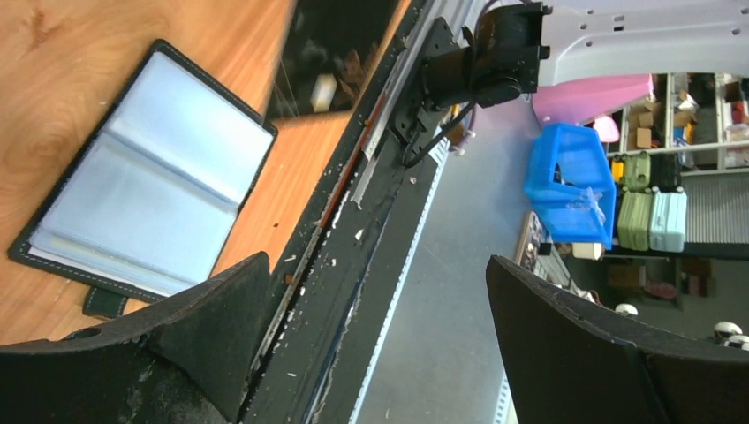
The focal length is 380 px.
what length is the black bifold card holder seen at (x=128, y=227)

15.8cm

What distance is the black bifold card holder seen at (x=128, y=227) from the camera at?

22.8cm

